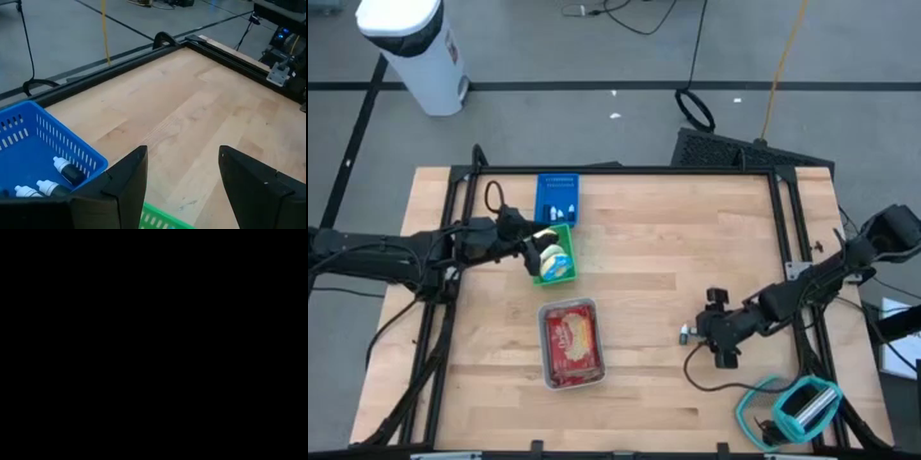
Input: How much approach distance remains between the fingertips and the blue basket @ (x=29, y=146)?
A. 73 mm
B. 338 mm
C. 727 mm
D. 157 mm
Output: D. 157 mm
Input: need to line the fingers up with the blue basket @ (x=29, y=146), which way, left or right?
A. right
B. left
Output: B. left
